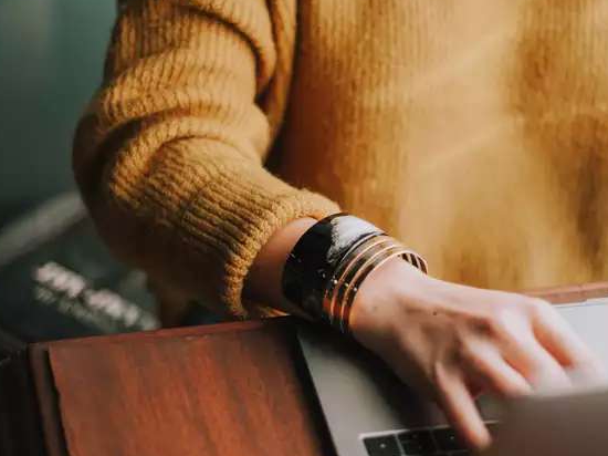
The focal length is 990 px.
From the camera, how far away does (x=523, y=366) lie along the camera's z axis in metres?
0.57

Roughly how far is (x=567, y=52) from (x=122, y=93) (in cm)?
39

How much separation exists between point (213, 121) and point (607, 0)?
360mm

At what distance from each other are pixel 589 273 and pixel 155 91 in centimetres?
48

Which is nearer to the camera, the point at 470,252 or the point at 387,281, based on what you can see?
the point at 387,281

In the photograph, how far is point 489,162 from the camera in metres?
0.91

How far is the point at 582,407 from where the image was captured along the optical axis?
0.36 meters

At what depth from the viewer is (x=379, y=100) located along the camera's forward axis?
32.8 inches

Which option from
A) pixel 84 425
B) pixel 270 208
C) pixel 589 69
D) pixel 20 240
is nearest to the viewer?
pixel 84 425

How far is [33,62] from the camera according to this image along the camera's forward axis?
5.39 feet

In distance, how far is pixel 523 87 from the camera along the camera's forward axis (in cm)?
89

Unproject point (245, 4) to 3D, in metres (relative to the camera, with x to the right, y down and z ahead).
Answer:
(-0.04, -0.17, 0.76)

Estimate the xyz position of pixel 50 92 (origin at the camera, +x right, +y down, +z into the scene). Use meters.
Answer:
(-0.43, -0.23, 1.68)

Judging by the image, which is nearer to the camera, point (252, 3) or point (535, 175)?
point (252, 3)

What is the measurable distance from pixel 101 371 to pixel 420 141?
0.39 m

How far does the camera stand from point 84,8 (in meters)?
1.64

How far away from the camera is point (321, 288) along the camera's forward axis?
2.08 ft

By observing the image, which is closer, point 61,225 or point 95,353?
point 95,353

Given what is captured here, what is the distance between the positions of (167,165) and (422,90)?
0.25 metres

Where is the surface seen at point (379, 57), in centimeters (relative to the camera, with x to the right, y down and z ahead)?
(6, -14, 82)

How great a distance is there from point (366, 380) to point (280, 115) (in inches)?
13.8

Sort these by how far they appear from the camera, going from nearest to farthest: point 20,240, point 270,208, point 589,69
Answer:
point 270,208
point 589,69
point 20,240

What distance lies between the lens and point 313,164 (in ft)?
2.90
